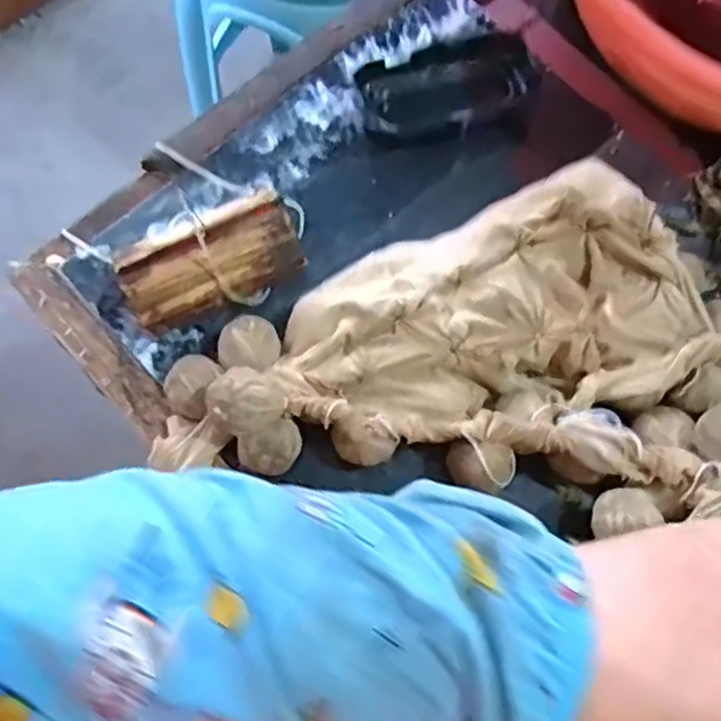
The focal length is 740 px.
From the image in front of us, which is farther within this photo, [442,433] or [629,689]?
[442,433]

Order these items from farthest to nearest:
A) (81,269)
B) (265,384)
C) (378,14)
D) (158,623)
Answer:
(378,14) > (81,269) > (265,384) > (158,623)

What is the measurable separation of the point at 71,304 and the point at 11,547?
0.708ft

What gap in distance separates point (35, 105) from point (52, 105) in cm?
2.6

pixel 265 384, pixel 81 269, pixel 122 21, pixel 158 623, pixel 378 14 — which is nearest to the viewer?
pixel 158 623

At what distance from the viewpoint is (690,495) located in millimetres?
341

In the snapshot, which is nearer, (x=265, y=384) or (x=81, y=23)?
(x=265, y=384)

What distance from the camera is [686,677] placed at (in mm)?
236

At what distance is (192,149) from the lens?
449 mm

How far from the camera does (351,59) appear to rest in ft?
1.54

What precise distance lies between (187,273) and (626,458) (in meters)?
0.24

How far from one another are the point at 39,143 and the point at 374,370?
3.483 ft

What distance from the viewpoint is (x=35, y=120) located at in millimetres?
1215

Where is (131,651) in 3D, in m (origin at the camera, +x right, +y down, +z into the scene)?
(-0.066, 0.084, 0.213)

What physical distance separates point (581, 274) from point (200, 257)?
0.20 metres

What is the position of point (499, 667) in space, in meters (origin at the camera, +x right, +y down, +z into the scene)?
(0.040, 0.089, 0.215)

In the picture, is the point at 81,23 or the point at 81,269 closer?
the point at 81,269

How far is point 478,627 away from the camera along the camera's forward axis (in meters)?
0.22

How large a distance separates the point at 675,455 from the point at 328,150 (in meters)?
0.26

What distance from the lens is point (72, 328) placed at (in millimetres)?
407

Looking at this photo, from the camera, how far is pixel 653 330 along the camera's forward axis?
0.38 meters

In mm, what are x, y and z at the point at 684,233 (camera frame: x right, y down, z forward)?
(192, -75, 439)

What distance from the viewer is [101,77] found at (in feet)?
4.04
